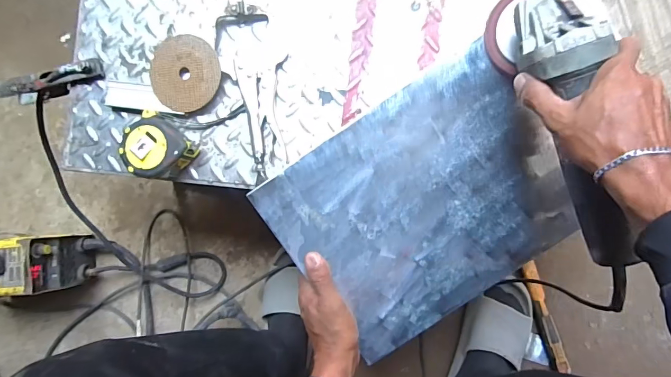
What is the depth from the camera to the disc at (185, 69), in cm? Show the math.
Edges: (185, 34), (185, 114)
Physical size across the view: about 10.5 cm
Apparent size = 114 - 34 = 80 px
Focal length: about 400 px
Distance = focal length * physical size / apparent size = 400 * 10.5 / 80 = 52.5 cm
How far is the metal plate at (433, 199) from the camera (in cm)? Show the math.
Edges: (301, 270), (532, 116)
Physical size across the view: about 32.3 cm
Apparent size = sqrt((532 - 301)^2 + (270 - 116)^2) = 278 px
Distance = focal length * physical size / apparent size = 400 * 32.3 / 278 = 46.5 cm
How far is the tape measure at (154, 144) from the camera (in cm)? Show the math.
Edges: (128, 125), (177, 175)
Physical size across the view: about 8.9 cm
Apparent size = sqrt((177 - 128)^2 + (175 - 125)^2) = 70 px
Distance = focal length * physical size / apparent size = 400 * 8.9 / 70 = 50.9 cm
